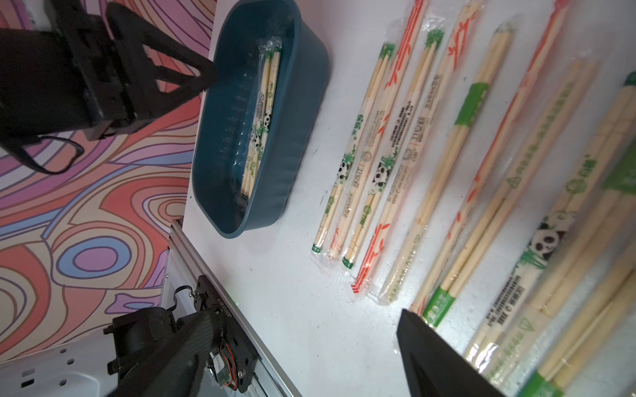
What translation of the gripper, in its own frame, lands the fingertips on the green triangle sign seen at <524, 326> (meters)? Move the gripper 0.133 meters to the right, 0.039 meters down and 0.029 meters forward.
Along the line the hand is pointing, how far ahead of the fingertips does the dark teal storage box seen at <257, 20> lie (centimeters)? 27.0 centimeters from the fingertips.
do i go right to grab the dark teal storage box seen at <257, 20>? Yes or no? no
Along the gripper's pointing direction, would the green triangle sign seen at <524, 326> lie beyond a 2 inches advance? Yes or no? no
